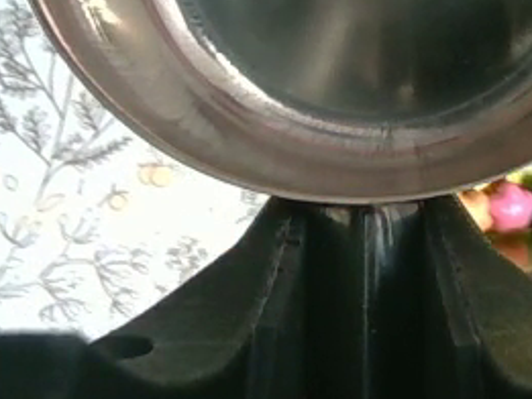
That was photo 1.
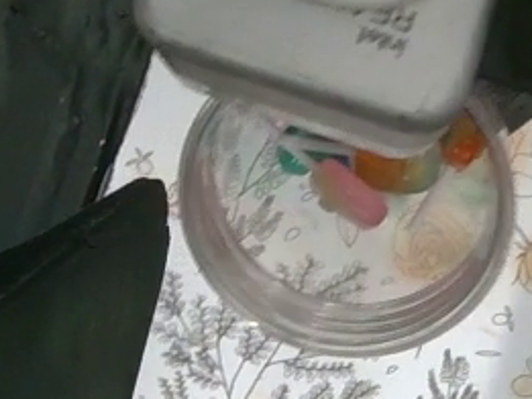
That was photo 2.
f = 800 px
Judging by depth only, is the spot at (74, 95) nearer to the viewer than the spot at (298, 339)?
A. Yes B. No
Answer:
B
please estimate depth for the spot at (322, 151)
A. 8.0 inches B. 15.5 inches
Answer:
A
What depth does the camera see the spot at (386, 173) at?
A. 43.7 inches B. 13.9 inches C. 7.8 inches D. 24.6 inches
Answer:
C
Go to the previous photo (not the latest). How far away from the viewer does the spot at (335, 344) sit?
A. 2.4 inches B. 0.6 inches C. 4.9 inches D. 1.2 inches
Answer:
C
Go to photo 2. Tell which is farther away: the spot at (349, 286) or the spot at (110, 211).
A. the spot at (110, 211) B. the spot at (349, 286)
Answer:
B
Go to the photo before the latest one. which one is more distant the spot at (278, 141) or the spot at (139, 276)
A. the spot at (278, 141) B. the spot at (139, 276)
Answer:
B
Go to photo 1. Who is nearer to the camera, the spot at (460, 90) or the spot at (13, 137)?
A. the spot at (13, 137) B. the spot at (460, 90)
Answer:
B
